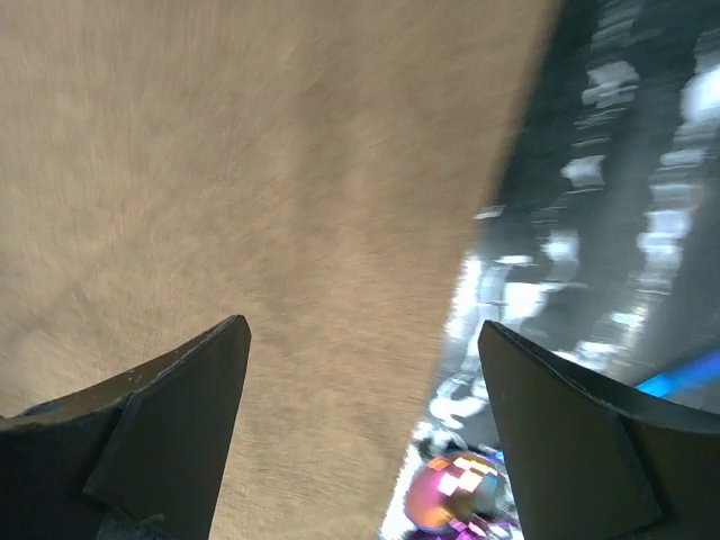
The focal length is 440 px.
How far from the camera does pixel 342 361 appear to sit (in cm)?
24.6

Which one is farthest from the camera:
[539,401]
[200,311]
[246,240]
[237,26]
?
[200,311]

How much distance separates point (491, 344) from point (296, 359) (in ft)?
0.479

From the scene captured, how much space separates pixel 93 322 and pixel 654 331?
1.054 ft

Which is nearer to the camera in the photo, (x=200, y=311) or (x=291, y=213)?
(x=291, y=213)

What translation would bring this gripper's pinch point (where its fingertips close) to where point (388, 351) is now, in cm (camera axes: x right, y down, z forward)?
(1.5, 2.2, 8.7)

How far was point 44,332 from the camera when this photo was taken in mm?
305

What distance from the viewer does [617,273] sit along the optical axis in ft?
0.624

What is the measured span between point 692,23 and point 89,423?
0.209m

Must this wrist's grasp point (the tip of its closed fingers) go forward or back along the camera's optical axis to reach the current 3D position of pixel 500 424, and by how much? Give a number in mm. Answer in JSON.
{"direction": "back", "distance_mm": 24}

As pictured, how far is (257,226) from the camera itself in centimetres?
22.8

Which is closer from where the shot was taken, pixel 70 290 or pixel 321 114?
pixel 321 114

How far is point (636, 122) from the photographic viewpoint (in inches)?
6.59

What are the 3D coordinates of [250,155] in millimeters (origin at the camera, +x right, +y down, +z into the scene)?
(-56, -58, 214)

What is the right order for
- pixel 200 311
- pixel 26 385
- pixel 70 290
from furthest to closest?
pixel 26 385 > pixel 70 290 > pixel 200 311

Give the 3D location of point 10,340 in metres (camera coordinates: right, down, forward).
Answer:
(-0.258, 0.048, 0.318)

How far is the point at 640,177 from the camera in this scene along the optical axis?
0.570 feet

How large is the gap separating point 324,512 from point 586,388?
0.264 meters

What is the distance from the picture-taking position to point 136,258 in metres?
0.257

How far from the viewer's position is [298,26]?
0.186 m

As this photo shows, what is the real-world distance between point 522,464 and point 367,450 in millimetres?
175

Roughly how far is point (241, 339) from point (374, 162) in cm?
10.1

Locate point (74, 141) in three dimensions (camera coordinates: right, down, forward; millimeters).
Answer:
(-158, -73, 238)

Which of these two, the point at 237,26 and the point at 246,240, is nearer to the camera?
the point at 237,26

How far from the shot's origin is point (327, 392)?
0.258 metres

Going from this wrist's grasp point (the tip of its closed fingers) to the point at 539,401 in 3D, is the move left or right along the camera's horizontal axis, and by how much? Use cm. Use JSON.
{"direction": "right", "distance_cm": 4.0}

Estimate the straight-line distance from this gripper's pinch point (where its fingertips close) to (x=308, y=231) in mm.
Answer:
87
